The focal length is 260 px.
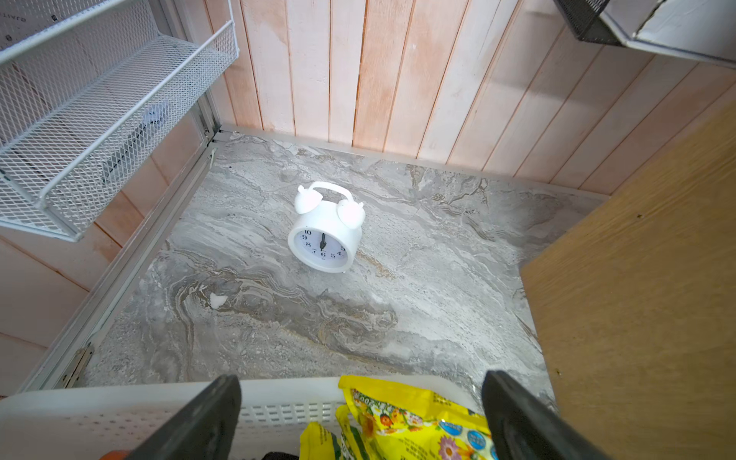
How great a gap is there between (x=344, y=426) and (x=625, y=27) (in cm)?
39.8

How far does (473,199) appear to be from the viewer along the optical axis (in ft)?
1.509

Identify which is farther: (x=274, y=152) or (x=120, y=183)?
(x=274, y=152)

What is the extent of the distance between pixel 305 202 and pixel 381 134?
0.871 feet

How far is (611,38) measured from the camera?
24.0 cm

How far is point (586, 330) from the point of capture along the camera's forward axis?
0.273 meters

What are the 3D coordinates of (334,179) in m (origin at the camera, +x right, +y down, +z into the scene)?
(-0.048, -0.089, 0.449)

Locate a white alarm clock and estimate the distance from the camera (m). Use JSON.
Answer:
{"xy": [325, 235], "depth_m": 0.310}

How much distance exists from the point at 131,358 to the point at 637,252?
1.677 ft

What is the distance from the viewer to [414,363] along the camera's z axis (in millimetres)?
303

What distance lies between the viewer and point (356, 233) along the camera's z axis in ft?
1.008

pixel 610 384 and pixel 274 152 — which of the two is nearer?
pixel 610 384

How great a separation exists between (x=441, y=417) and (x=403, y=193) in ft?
1.108

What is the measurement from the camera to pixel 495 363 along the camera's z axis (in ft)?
1.023

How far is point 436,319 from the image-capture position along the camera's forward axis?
334 millimetres

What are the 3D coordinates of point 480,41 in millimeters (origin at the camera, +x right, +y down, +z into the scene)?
(170, -259, 370)

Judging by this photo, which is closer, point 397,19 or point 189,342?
point 189,342

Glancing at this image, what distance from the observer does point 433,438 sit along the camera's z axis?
0.170 meters
